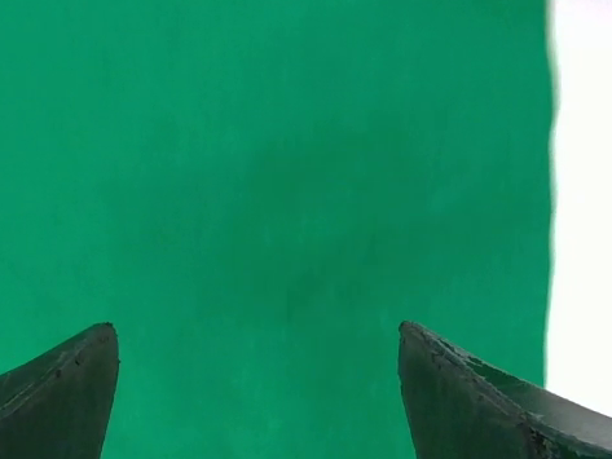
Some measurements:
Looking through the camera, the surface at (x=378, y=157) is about 9.6 inches away.
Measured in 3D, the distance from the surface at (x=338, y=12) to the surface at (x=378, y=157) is 2.5 inches.
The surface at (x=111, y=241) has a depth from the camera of 9.9 inches.
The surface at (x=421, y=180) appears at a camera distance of 9.6 inches.
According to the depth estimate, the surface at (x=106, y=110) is 9.7 inches from the camera.
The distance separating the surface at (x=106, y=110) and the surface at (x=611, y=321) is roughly 9.3 inches.
